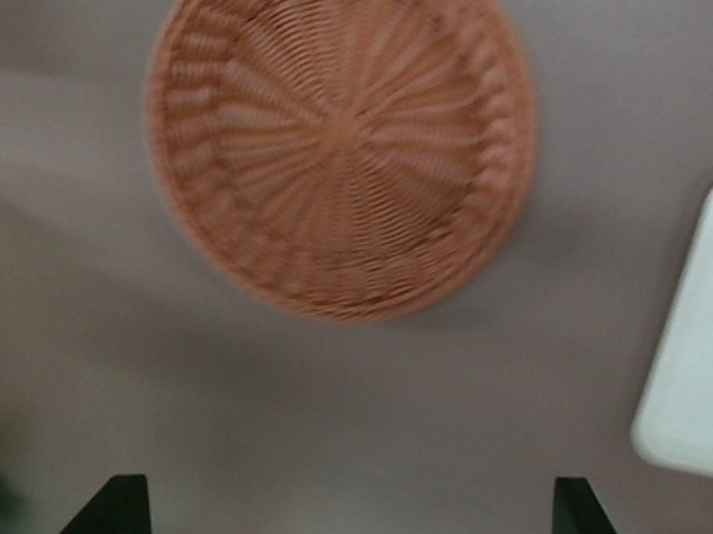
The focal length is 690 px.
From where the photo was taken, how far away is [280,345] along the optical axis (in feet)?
2.064

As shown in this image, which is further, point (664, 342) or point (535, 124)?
point (664, 342)

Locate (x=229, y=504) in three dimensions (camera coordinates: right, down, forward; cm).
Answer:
(-12.6, 23.7, 69.4)

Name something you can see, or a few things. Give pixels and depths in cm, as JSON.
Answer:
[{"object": "reddish-brown wicker basket", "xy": [342, 117], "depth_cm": 54.6}]

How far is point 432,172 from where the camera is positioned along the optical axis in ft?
1.782

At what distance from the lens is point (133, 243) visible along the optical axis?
630 mm

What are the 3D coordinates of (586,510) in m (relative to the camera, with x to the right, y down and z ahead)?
(0.043, 0.046, 0.126)

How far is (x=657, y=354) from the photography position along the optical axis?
557 mm

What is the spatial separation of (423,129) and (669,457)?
0.354m

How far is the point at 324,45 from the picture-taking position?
53.2cm

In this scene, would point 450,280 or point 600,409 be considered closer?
point 450,280

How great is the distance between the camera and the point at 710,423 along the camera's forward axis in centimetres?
56.4

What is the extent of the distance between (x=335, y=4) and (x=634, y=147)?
0.831 feet

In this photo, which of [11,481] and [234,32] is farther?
[11,481]

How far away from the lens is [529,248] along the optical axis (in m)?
0.554

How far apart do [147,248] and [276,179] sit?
14.3cm

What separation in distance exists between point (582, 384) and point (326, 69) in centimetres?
33.8

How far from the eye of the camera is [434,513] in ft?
2.127
